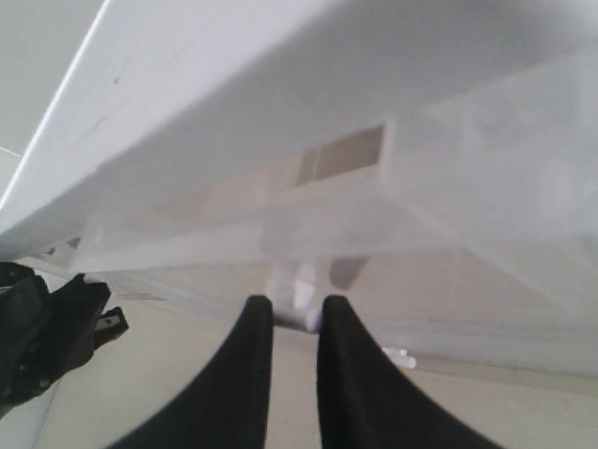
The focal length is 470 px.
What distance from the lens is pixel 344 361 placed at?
8.7 centimetres

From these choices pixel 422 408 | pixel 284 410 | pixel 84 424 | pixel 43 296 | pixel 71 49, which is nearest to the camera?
pixel 422 408

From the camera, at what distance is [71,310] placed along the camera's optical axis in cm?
29.5

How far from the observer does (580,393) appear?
9.02 inches

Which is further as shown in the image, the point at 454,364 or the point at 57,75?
the point at 57,75

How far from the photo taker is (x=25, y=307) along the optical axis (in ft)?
0.86

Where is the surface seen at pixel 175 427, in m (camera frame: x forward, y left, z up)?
(0.066, 0.017, -0.027)

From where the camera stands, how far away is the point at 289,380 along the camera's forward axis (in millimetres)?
398

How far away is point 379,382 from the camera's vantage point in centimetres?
8.0

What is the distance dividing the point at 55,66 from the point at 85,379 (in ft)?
1.64

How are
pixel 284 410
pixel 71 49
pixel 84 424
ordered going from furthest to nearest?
pixel 84 424 → pixel 71 49 → pixel 284 410

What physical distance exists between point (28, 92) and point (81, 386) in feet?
1.53

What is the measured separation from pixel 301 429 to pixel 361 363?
0.31 metres

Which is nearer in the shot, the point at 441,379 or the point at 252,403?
the point at 252,403

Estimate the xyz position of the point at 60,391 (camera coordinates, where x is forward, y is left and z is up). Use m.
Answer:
(0.866, 0.426, -0.297)

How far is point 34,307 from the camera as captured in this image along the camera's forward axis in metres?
0.26

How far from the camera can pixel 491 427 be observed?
256 mm

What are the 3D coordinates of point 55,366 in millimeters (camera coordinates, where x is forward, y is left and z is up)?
(302, 152, -88)

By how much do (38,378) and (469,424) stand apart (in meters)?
0.26

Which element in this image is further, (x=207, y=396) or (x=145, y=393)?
(x=145, y=393)

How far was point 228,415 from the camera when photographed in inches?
2.72

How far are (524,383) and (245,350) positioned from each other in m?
0.21

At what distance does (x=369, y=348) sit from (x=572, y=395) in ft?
0.63
